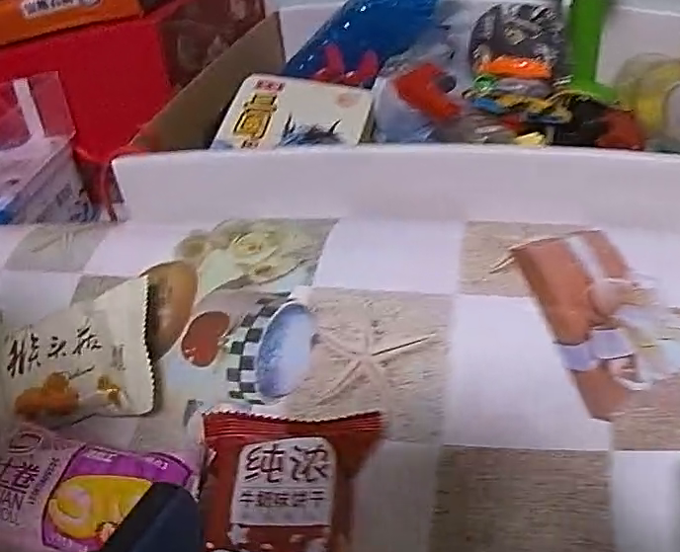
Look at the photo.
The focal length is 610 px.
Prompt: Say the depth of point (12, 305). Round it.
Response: 29 centimetres

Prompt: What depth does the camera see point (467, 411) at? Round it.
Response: 21 centimetres

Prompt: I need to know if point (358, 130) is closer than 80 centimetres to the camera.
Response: yep

